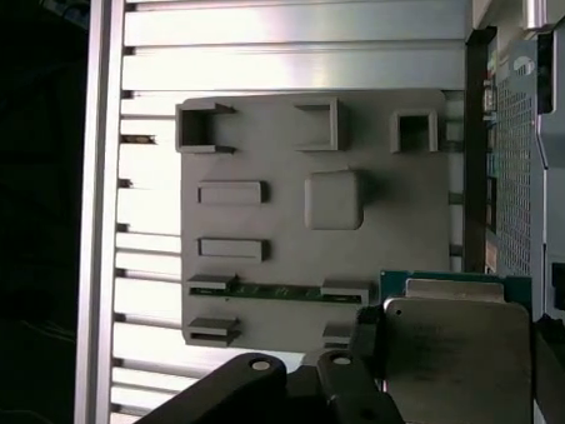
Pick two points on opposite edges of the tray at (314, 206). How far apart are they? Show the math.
Actual span: about 20.7 cm
Edges: (181, 224), (451, 218)
Apparent span = sqrt((451 - 181)^2 + (224 - 218)^2) = 270 px
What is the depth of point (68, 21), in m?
1.386
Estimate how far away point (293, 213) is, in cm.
37.5
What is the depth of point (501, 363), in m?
0.119
